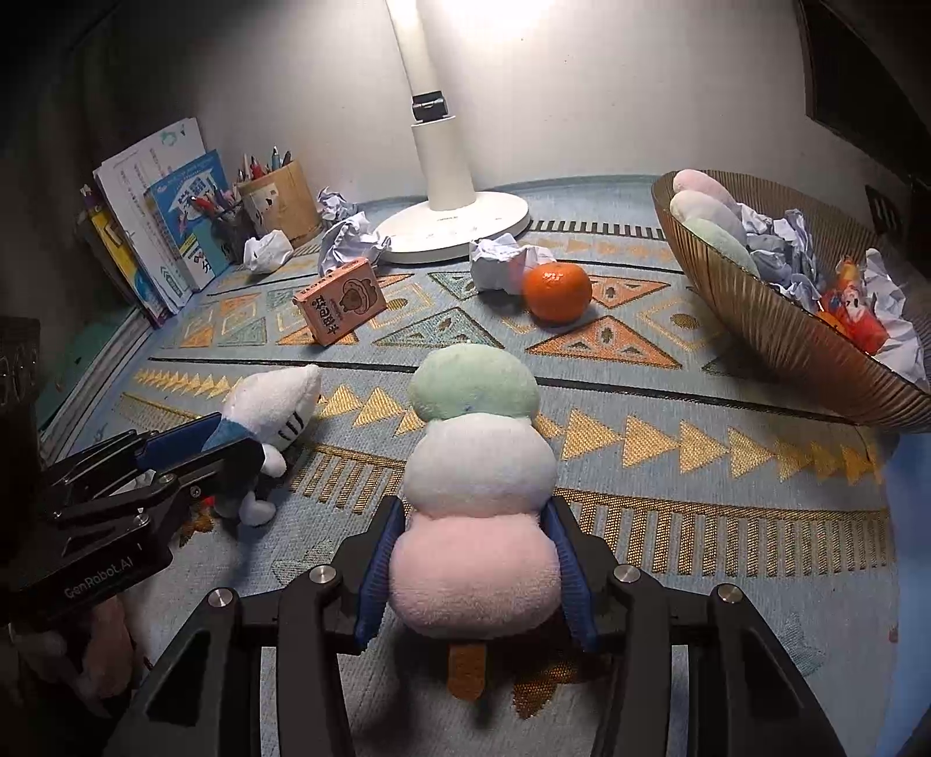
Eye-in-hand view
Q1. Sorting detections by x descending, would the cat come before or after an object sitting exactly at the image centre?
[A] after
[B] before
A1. A

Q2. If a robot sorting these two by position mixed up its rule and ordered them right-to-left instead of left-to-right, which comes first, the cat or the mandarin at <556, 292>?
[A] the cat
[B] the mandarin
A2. B

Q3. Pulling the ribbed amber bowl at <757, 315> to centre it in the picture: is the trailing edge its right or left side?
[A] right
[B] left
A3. A

